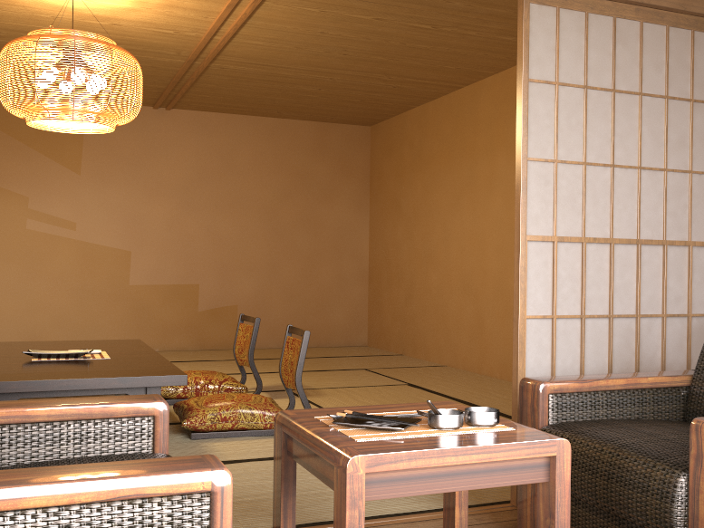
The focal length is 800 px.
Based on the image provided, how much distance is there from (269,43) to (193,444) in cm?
313

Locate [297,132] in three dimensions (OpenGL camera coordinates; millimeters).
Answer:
(-594, 1439, -8841)

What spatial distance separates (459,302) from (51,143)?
4.26 meters

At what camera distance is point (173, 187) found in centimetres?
837

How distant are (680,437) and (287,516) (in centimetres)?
111

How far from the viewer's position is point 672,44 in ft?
15.4

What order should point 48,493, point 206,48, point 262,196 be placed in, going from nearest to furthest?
1. point 48,493
2. point 206,48
3. point 262,196

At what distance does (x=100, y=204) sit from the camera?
8108mm

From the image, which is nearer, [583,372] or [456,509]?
[456,509]

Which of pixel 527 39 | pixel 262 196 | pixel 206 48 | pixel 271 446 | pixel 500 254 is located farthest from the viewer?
pixel 262 196

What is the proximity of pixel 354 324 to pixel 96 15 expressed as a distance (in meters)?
4.73

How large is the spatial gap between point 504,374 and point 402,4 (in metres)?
3.02

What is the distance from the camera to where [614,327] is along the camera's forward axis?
3.97 m

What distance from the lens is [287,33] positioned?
5.61 metres

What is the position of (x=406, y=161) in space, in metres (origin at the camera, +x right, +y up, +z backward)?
(0.56, 1.05, -8.22)

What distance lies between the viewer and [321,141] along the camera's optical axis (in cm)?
894

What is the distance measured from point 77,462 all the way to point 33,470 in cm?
58

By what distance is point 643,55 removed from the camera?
4565mm

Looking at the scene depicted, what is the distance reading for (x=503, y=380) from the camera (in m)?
6.35

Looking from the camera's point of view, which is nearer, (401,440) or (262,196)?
(401,440)

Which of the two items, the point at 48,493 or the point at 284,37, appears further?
the point at 284,37

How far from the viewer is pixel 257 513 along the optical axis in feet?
9.40

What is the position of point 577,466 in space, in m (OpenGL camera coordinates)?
(0.64, -0.57, -2.25)
